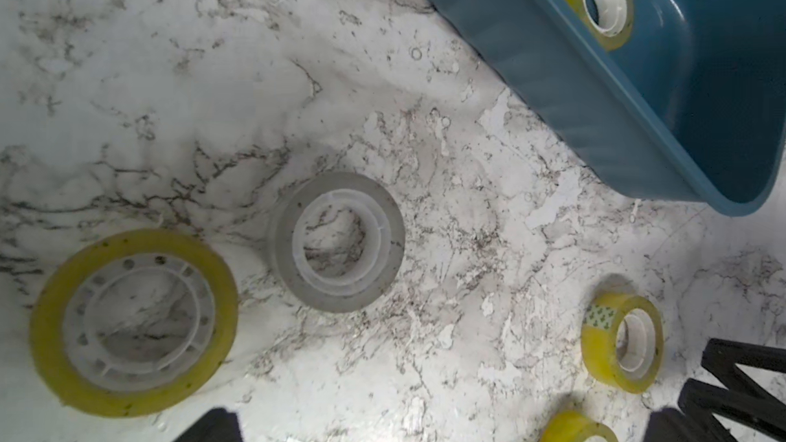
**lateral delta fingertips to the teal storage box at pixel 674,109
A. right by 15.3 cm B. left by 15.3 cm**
A

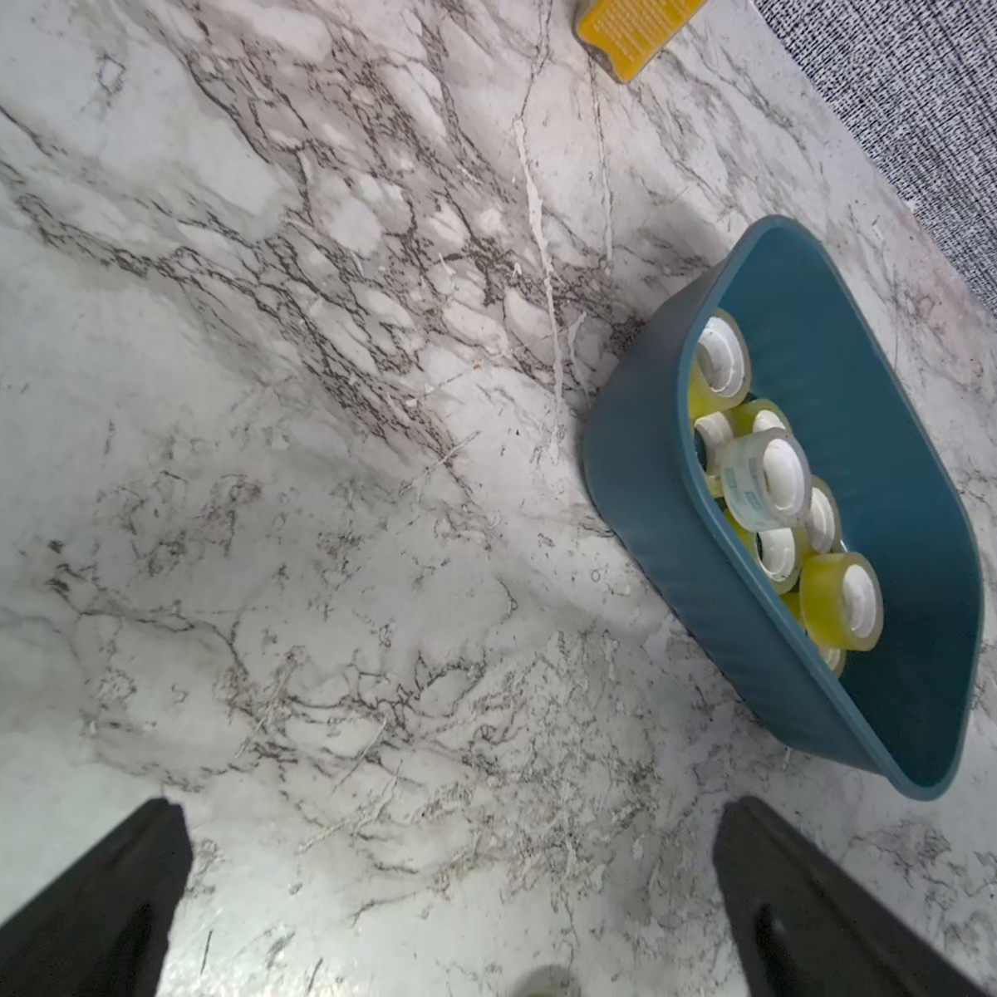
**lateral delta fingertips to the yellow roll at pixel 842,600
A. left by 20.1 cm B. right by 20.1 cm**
B

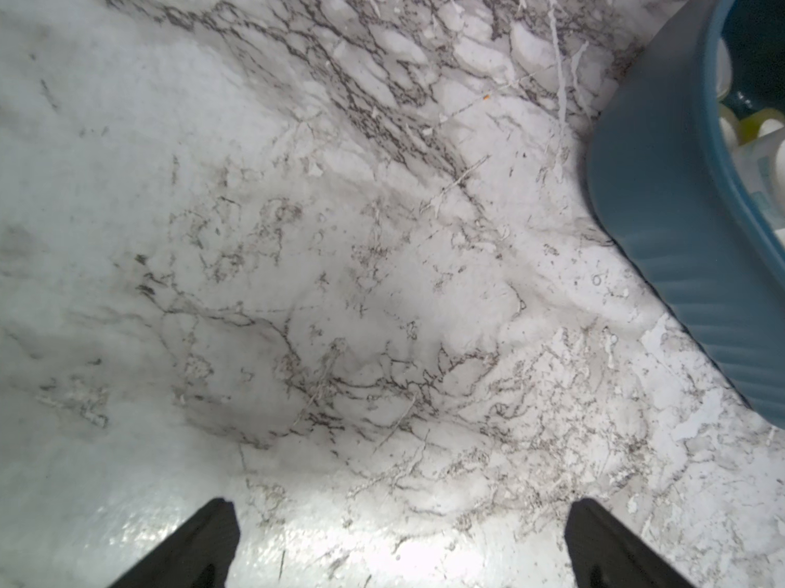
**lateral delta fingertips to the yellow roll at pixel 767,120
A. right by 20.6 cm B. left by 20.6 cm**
A

